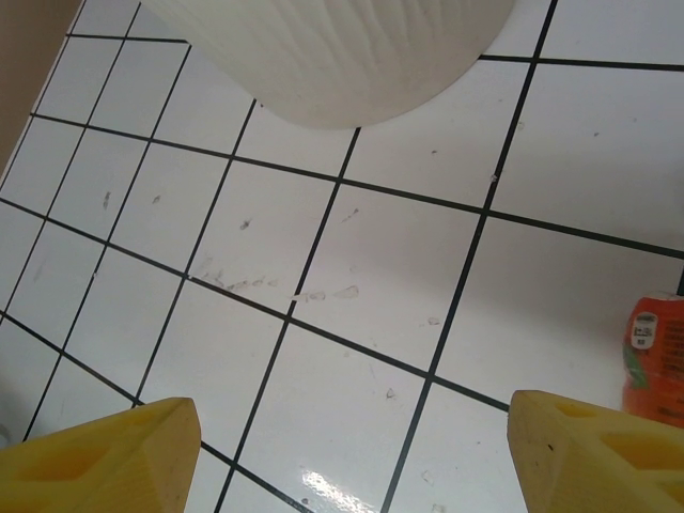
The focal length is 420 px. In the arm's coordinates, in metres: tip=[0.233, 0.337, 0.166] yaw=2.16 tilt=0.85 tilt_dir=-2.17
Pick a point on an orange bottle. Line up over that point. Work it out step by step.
Orange bottle: pixel (654, 337)
Going straight down, the gripper lands at: (462, 403)
Gap right in the picture ≈ 0.082 m
Gap up in the picture ≈ 0.024 m
Picture right, in the arm's axes = (cos(yaw), sin(yaw)) = (cos(2.16), sin(2.16)) = (-0.556, 0.831)
Picture up, in the arm's axes = (-sin(yaw), cos(yaw)) = (-0.831, -0.556)
Move = gap right × picture right + gap up × picture up = 0.082 × (-0.556, 0.831) + 0.024 × (-0.831, -0.556) = (-0.066, 0.055) m
Goal = tip + move = (0.233, 0.337) + (-0.066, 0.055) = (0.167, 0.392) m
Length of the move = √((-0.066)² + 0.055²) = 0.086 m
Lined up before moving (within 0.02 m)? 0.086 ≥ 0.02, so no
